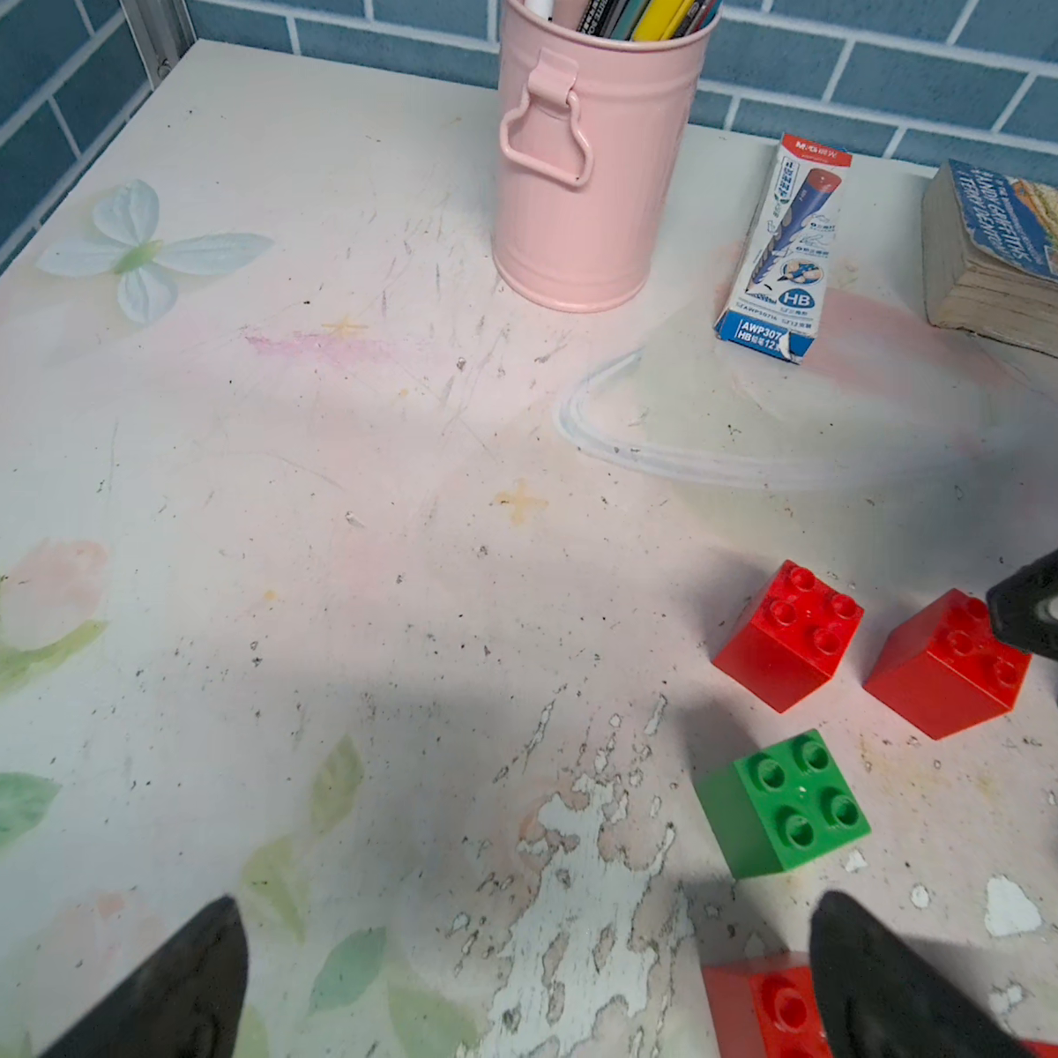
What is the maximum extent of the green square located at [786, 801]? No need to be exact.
5 cm.
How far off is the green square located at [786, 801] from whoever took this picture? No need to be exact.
18 cm.
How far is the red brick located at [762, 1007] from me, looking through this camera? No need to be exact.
16 cm.
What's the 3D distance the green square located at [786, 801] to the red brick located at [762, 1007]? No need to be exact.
5 cm.
